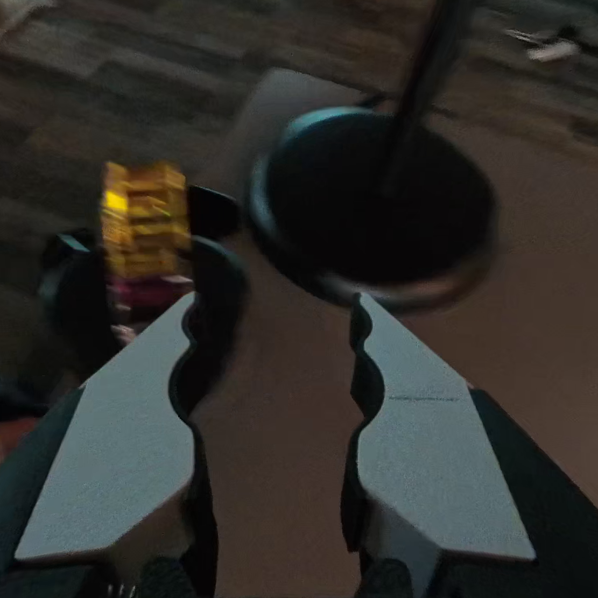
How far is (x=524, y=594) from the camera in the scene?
5.6 cm

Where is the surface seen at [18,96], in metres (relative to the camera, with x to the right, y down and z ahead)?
(-1.092, -0.768, 1.709)

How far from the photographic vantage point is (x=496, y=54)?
2320 millimetres

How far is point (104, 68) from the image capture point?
6.153ft

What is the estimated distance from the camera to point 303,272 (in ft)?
1.22

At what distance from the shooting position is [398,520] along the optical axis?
0.213 ft

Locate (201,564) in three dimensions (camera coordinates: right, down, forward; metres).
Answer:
(-0.061, 0.168, 0.254)

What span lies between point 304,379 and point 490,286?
200 mm

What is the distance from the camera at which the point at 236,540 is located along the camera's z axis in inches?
10.44

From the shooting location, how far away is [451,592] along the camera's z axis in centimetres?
5.9

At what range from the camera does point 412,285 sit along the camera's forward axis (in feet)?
1.21

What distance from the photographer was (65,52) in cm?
189.6

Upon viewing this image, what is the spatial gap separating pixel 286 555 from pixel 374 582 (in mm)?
245

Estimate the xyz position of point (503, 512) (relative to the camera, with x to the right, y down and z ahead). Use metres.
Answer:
(0.032, 0.034, 0.067)
